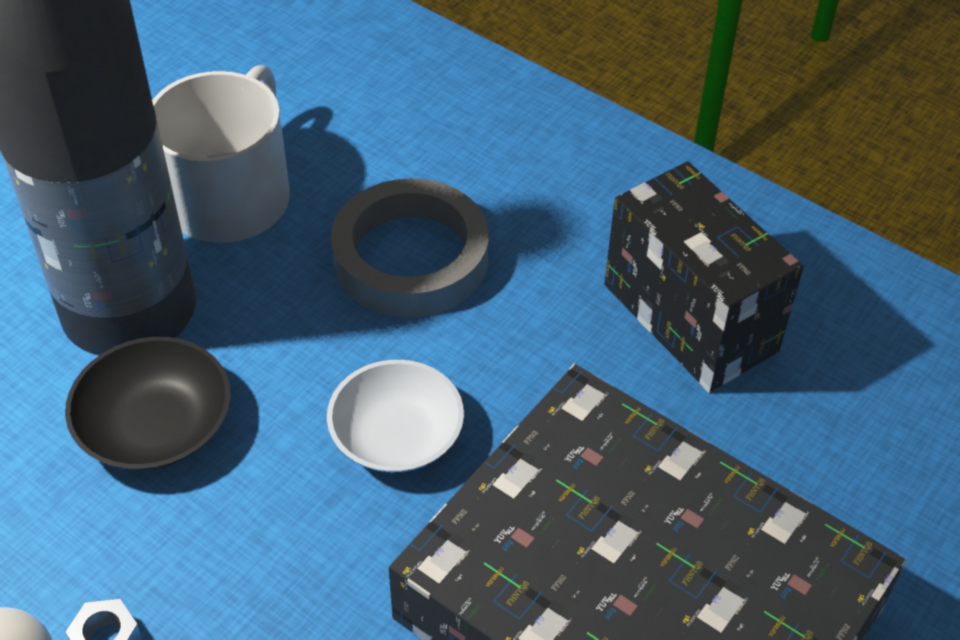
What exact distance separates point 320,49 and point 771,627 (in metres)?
0.587

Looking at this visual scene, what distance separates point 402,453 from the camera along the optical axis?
0.830m

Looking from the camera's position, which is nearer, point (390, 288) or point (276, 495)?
point (276, 495)

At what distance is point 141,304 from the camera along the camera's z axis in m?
0.848

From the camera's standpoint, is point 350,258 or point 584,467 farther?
point 350,258

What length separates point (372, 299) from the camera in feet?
2.942

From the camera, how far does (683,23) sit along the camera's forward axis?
6.916 ft

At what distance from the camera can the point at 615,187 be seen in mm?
981

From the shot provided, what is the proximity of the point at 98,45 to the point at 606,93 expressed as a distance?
4.471ft

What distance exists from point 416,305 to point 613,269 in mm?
130

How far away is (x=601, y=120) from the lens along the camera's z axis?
3.363 ft

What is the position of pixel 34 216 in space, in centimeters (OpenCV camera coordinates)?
(-25.4, -5.9, 79.1)

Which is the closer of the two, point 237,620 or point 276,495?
point 237,620

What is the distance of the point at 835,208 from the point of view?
6.108 feet

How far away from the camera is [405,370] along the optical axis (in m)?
0.852

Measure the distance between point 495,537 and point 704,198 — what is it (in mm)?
262

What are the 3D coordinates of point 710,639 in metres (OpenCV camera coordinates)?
(0.115, 0.160, 0.696)
